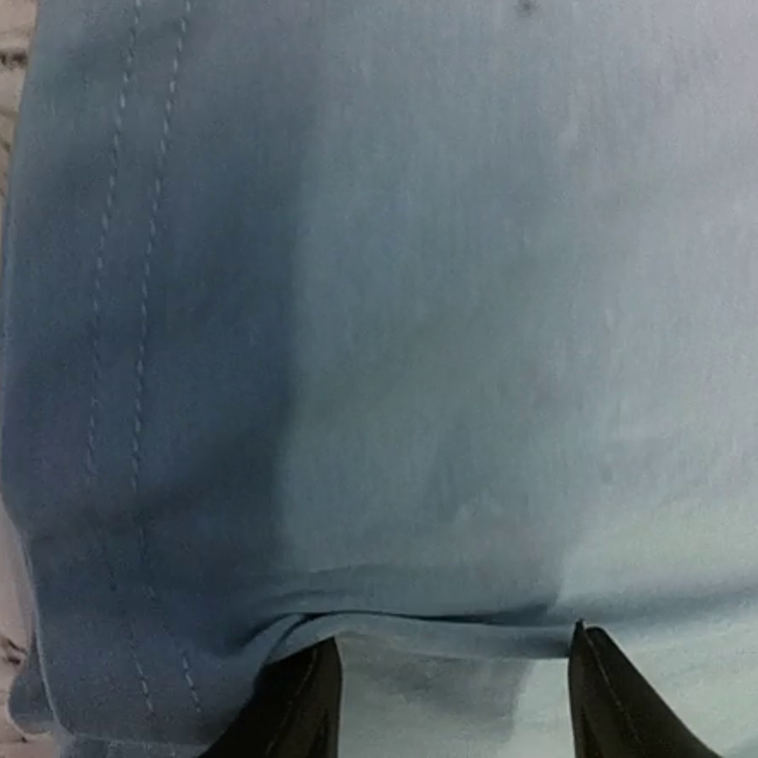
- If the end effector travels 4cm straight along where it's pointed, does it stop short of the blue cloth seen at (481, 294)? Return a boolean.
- false
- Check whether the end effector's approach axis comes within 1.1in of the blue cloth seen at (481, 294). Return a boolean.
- false
